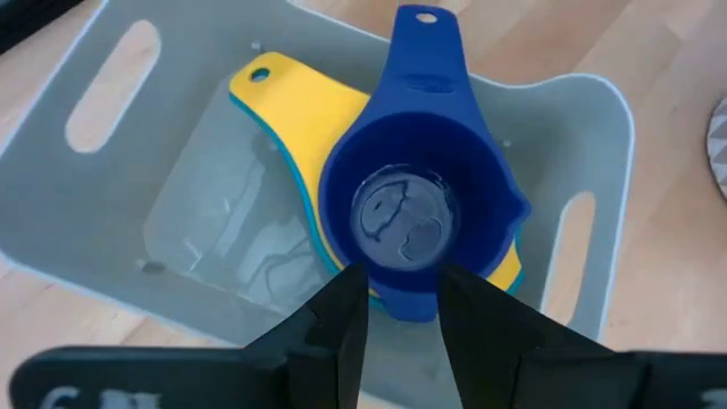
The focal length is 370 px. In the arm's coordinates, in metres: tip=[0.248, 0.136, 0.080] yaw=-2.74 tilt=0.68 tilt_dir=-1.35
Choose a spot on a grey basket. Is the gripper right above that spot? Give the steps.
Grey basket: pixel (102, 205)
Spot straight below the gripper: (379, 285)
Error right in the image ≈ -0.113 m
Error up in the image ≈ 0.032 m
Image right, in the arm's axes = (cos(yaw), sin(yaw)) = (cos(-2.74), sin(-2.74)) = (-0.920, -0.391)
Image up, in the arm's axes = (-sin(yaw), cos(yaw)) = (0.391, -0.920)
Move = error right · image right + error up · image up = -0.113 · (-0.920, -0.391) + 0.032 · (0.391, -0.920) = (0.116, 0.015) m
New position = tip + move = (0.248, 0.136) + (0.116, 0.015) = (0.364, 0.151) m
Length of the move = √(0.116² + 0.015²) = 0.117 m
Lined up (within 0.02 m)? 0.117 ≥ 0.02, so no
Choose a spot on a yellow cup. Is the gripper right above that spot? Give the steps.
Yellow cup: pixel (301, 108)
Spot straight below the gripper: (379, 285)
Error right in the image ≈ -0.034 m
Error up in the image ≈ 0.072 m
Image right, in the arm's axes = (cos(yaw), sin(yaw)) = (cos(-2.74), sin(-2.74)) = (-0.920, -0.391)
Image up, in the arm's axes = (-sin(yaw), cos(yaw)) = (0.391, -0.920)
Move = error right · image right + error up · image up = -0.034 · (-0.920, -0.391) + 0.072 · (0.391, -0.920) = (0.059, -0.053) m
New position = tip + move = (0.248, 0.136) + (0.059, -0.053) = (0.307, 0.083) m
Length of the move = √(0.059² + (-0.053)²) = 0.079 m
Lined up (within 0.02 m)? 0.079 ≥ 0.02, so no
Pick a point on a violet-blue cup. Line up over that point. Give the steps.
Violet-blue cup: pixel (415, 216)
Spot straight below the gripper: (379, 285)
Error right in the image ≈ 0.020 m
Error up in the image ≈ 0.034 m
Image right, in the arm's axes = (cos(yaw), sin(yaw)) = (cos(-2.74), sin(-2.74)) = (-0.920, -0.391)
Image up, in the arm's axes = (-sin(yaw), cos(yaw)) = (0.391, -0.920)
Move = error right · image right + error up · image up = 0.020 · (-0.920, -0.391) + 0.034 · (0.391, -0.920) = (-0.005, -0.039) m
New position = tip + move = (0.248, 0.136) + (-0.005, -0.039) = (0.243, 0.097) m
Length of the move = √((-0.005)² + (-0.039)²) = 0.039 m
Already lined up (within 0.02 m)? 0.039 ≥ 0.02, so no
